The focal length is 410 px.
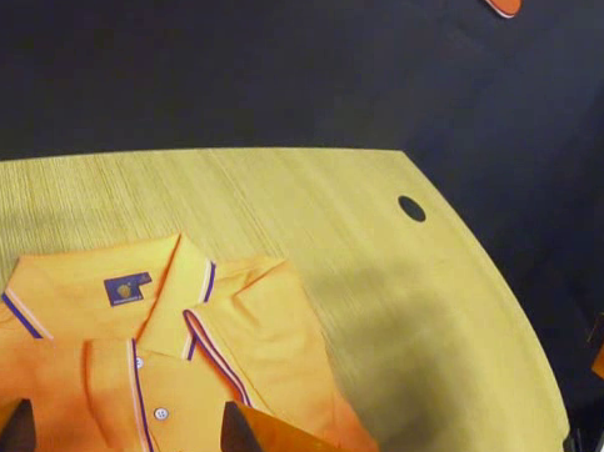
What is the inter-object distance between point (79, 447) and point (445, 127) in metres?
0.861

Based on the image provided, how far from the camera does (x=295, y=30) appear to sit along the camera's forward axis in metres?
0.396

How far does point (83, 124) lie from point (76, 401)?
12.79 inches

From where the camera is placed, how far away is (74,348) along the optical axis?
0.853 feet

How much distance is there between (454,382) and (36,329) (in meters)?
0.500

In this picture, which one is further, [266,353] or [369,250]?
[369,250]

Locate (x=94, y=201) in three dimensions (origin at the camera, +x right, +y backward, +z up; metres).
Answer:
(-0.217, -0.381, 0.032)

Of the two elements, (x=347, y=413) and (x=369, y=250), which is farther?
(x=369, y=250)

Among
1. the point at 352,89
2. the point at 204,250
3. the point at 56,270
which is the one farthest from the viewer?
the point at 352,89

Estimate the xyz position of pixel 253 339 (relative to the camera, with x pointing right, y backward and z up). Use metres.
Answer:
(-0.040, -0.355, -0.117)

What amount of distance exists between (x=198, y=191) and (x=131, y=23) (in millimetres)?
240

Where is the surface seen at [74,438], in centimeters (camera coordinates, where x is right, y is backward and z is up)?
(-14.8, -21.5, -17.9)

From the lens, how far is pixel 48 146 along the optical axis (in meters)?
0.372

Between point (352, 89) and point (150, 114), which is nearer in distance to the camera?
point (150, 114)

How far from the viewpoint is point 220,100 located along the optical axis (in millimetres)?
452

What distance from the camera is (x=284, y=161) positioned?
609 millimetres

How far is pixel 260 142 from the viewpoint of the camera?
576 millimetres

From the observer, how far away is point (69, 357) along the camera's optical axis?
0.254m

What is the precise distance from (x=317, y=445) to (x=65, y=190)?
0.386 meters

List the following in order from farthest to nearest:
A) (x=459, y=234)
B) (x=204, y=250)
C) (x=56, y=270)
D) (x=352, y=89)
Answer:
(x=459, y=234) > (x=352, y=89) > (x=204, y=250) > (x=56, y=270)

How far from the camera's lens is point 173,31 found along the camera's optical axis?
0.324 m

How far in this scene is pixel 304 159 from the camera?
0.641 m

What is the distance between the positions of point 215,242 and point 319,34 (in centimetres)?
29.7
